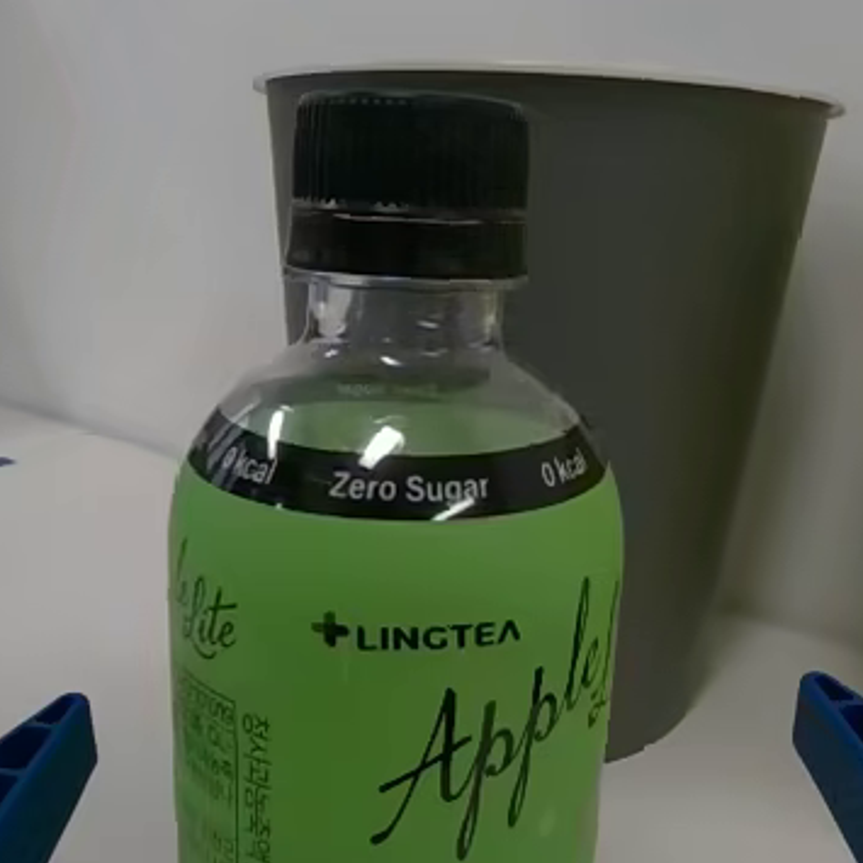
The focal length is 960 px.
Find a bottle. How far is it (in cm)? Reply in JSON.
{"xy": [395, 596], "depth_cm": 10.5}
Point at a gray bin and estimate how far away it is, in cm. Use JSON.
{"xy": [662, 256], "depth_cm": 26.9}
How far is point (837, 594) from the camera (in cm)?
43.4
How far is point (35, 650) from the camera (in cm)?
40.1
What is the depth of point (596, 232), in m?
0.261
